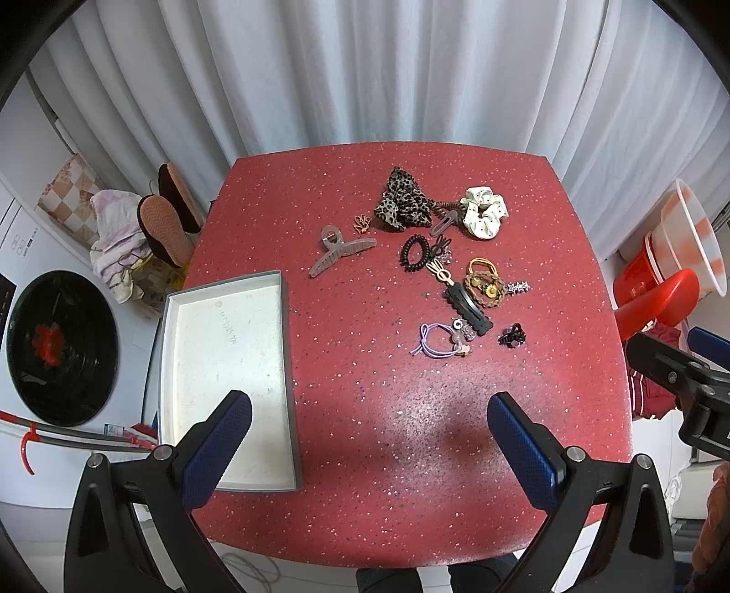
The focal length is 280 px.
pixel (190,122) further from lens than pixel (271,276)
Write 1 for yes and 0 for no.
Answer:
1
Who's closer to the camera, pixel (421,487) or pixel (501,283)?
Answer:
pixel (421,487)
what is distance of pixel (487,199) to the camera
Give it in centimetres. No need to be exact.
Answer:
41cm
